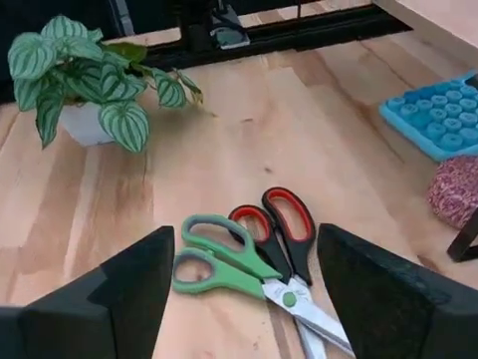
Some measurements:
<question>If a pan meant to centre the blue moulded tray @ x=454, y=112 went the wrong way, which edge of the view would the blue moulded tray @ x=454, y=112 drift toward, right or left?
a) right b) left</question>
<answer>a) right</answer>
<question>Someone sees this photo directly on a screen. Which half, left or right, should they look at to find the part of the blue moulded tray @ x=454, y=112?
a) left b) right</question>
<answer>b) right</answer>
